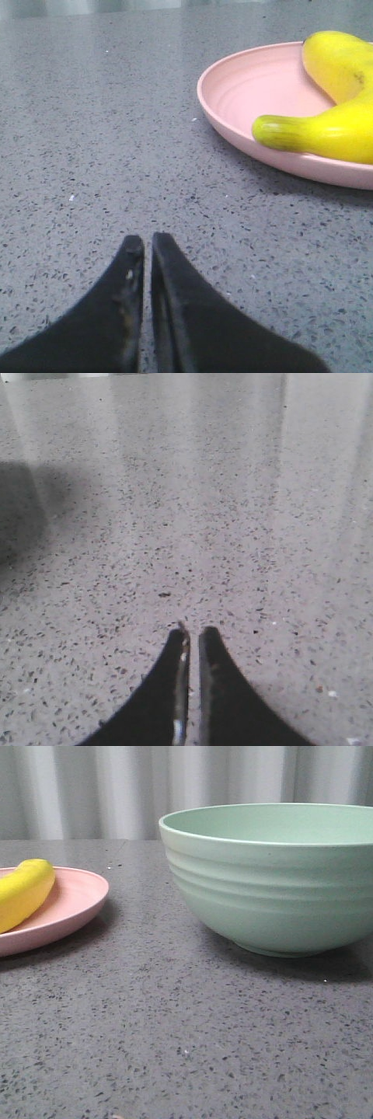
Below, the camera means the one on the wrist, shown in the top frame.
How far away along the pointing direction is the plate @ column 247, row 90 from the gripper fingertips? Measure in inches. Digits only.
8.6
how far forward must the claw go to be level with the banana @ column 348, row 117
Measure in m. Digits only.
0.087
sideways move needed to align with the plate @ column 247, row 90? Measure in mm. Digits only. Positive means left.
-87
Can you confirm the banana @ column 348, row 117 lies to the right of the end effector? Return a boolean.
true
